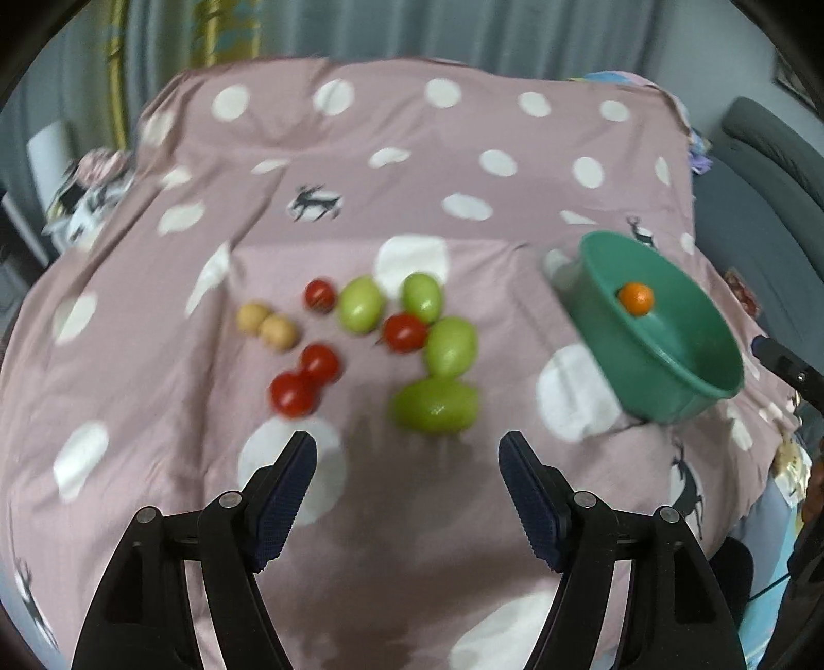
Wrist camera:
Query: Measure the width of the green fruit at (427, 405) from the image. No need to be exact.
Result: That'd be about 32 mm.
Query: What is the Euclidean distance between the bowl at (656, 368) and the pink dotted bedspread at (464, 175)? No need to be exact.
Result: Close to 421 mm.
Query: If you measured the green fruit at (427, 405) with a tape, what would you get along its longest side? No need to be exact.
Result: I'd put the green fruit at (427, 405) at 50 mm.
